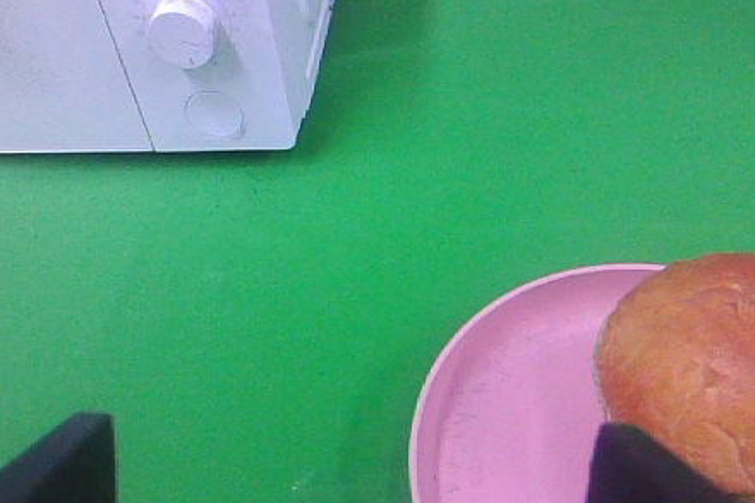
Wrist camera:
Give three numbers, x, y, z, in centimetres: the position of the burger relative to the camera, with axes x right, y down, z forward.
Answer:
(13.4, 4.1, 29.6)
